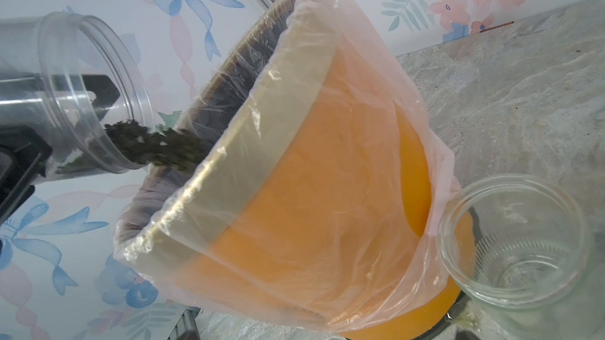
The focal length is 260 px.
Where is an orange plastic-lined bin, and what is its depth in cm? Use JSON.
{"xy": [292, 237], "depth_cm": 14.6}
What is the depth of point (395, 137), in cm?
17.1
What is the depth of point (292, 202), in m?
0.14
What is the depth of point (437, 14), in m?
0.48
